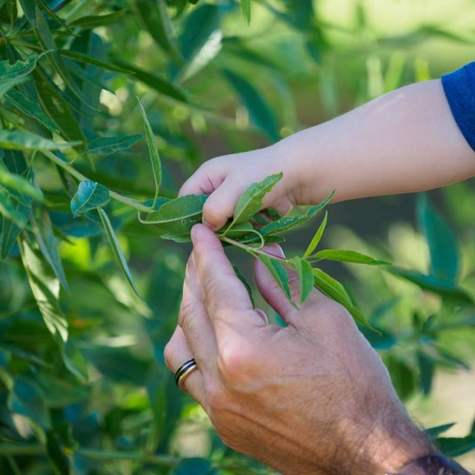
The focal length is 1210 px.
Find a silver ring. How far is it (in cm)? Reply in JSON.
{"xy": [184, 373], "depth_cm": 77.6}
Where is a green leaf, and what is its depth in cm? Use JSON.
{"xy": [153, 153], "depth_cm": 69.3}
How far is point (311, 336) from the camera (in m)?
0.745
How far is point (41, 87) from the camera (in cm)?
73.7
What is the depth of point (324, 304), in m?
0.752
